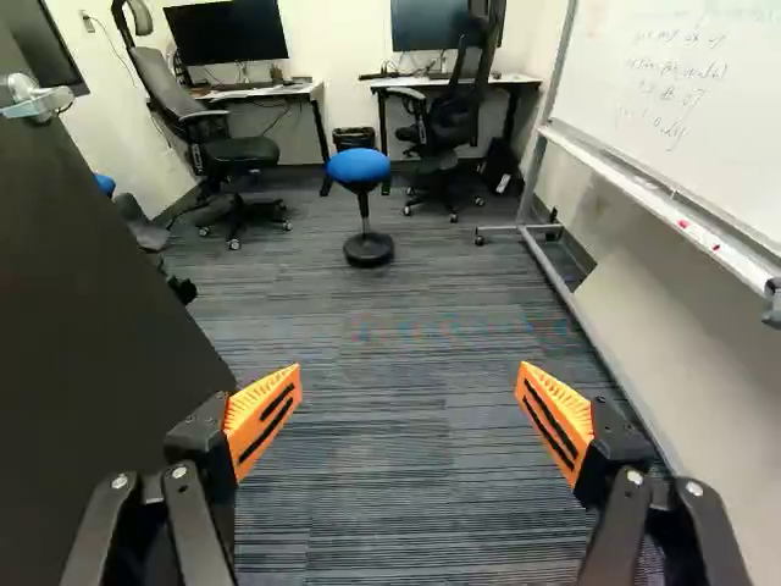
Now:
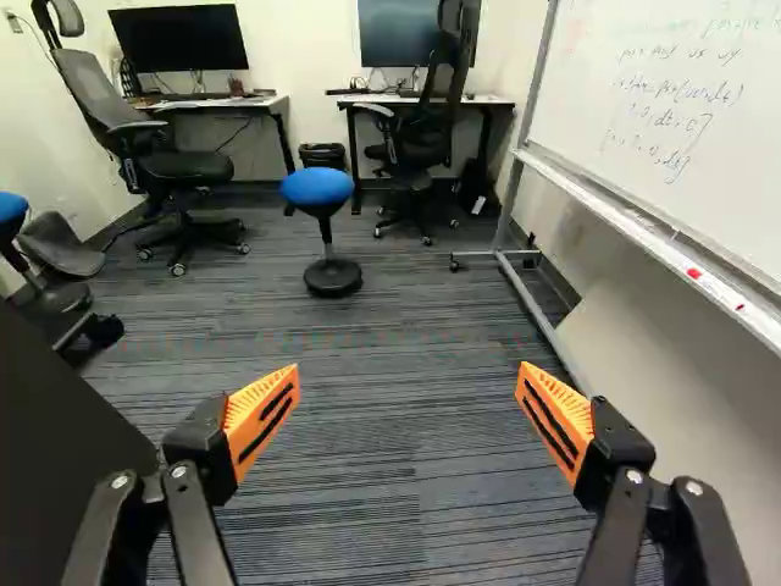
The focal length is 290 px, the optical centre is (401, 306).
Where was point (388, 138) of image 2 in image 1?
[419, 120]
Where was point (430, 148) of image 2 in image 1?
[457, 128]
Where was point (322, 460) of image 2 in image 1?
[368, 392]
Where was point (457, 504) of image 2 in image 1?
[480, 427]
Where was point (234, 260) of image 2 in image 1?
[282, 236]
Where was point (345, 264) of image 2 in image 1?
[381, 237]
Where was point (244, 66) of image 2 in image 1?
[285, 55]
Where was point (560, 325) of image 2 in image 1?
[577, 290]
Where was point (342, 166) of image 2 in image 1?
[374, 148]
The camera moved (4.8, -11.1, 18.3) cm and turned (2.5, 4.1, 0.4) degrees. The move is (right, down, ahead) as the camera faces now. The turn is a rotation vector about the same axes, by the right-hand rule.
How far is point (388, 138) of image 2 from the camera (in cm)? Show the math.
In image 1: (419, 120)
Lens distortion: small
Without the rotation = (419, 120) rotated by (-2.5, -4.1, -0.4) degrees = (397, 138)
Parallax in x = 397 − 388 = 9 px, too small to triangulate
Depth by eye ≈ 169.1 cm
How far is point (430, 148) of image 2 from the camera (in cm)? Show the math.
In image 1: (457, 128)
Lens distortion: small
Without the rotation = (457, 128) rotated by (-2.5, -4.1, -0.4) degrees = (433, 146)
Parallax in x = 433 − 430 = 3 px, too small to triangulate
Depth by eye ≈ 178.2 cm
